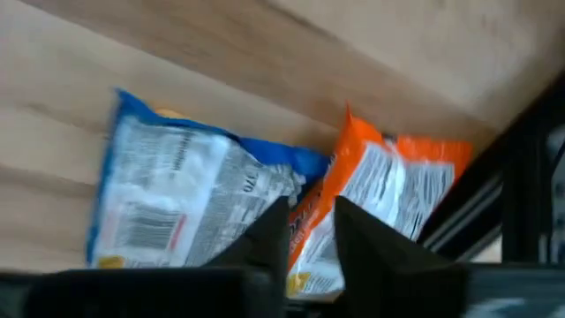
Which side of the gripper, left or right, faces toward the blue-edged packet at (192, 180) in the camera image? left
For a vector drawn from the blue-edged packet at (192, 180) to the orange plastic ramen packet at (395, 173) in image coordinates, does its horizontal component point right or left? right
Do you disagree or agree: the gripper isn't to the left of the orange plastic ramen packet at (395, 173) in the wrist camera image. disagree
